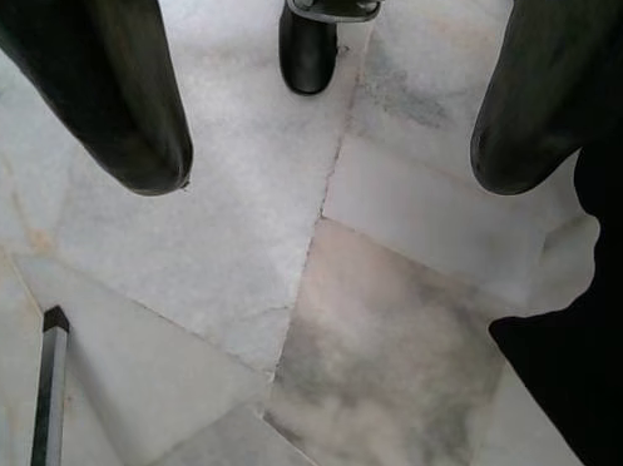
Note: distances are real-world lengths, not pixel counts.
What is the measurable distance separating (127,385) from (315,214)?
30.9cm

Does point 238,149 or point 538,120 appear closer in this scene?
point 538,120

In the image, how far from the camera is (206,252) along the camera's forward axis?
2.040 feet

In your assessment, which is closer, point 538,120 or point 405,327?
point 538,120

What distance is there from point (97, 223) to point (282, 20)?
1.074ft

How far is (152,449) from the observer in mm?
642

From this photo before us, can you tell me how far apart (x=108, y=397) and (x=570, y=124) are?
667 millimetres

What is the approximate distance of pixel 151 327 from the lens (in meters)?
0.629

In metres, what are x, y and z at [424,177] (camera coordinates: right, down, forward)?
(0.137, -0.068, 0.609)

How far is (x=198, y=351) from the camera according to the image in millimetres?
633

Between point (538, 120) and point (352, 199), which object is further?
point (352, 199)

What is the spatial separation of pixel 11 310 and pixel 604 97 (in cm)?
70.1

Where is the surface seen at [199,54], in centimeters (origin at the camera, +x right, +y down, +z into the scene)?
(-13.4, -21.5, 60.0)

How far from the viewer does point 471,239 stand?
62.2 cm

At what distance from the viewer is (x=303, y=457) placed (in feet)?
2.146

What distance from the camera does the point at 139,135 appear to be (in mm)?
75

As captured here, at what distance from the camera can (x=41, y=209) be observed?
2.037 feet

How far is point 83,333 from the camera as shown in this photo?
2.062 ft

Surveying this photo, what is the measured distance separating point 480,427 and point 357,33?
1.718ft

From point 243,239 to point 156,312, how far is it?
0.456ft

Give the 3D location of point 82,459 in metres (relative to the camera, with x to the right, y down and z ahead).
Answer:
(-0.279, 0.274, 0.640)
